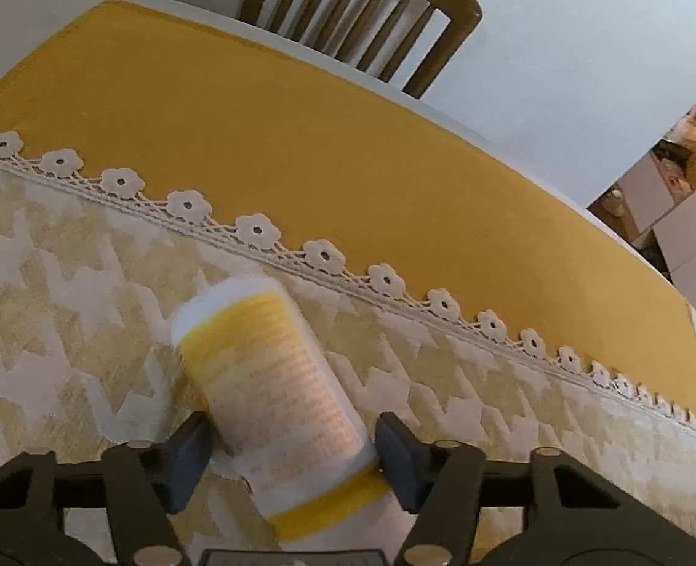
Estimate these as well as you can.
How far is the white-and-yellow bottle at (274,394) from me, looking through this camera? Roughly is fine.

The camera is 13 centimeters from the white-and-yellow bottle at (274,394).

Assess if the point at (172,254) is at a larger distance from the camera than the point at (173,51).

No

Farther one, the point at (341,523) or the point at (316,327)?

Looks like the point at (316,327).

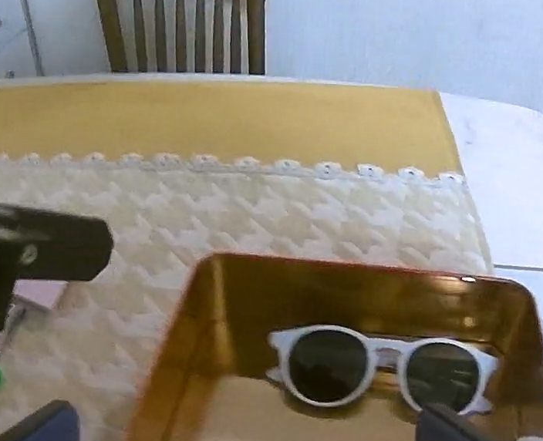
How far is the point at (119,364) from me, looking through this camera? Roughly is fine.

The camera is 32 centimeters from the point at (119,364).

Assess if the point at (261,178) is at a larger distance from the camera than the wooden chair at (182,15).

No

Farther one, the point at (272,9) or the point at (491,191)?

Looks like the point at (272,9).

